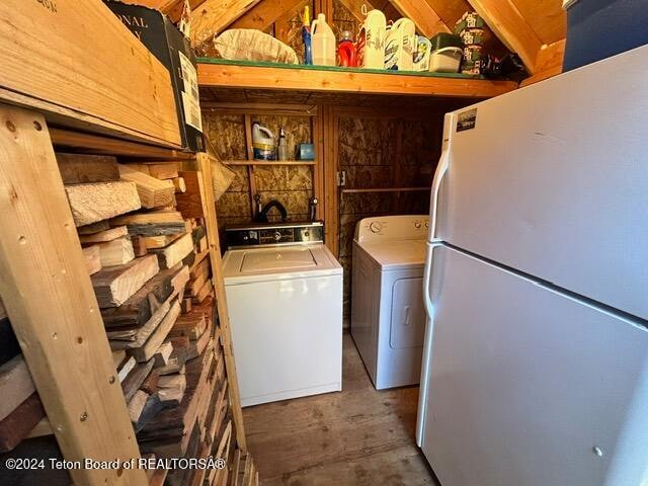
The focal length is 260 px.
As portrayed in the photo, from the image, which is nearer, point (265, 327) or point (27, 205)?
point (27, 205)

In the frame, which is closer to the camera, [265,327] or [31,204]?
[31,204]

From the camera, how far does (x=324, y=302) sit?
1676 mm

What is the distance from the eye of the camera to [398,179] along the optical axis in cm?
243

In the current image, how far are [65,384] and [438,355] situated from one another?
1.24m

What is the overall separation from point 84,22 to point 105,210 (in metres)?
0.30

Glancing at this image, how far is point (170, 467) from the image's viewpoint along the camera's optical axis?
0.65m

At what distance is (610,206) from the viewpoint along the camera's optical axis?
1.79 ft

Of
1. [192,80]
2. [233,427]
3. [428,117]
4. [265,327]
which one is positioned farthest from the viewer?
[428,117]

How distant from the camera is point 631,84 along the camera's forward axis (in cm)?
51

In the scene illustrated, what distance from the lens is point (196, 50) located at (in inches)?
55.0

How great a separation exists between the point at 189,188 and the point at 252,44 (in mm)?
982

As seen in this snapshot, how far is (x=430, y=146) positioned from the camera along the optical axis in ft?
7.81

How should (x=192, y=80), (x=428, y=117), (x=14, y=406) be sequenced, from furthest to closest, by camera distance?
(x=428, y=117) > (x=192, y=80) > (x=14, y=406)

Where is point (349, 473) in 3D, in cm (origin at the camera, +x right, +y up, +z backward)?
(14, -122, -140)

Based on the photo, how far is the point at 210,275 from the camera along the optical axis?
1.14 meters

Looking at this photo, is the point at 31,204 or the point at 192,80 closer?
the point at 31,204

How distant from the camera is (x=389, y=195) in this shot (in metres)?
2.48

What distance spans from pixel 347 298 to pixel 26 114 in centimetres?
242

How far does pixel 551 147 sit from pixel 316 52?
1.29 meters

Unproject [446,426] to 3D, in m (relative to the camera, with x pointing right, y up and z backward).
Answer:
(0.54, -0.81, -1.17)

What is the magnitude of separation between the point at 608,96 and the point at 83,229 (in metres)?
1.11

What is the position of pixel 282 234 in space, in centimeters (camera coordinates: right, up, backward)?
(-33, 7, -211)
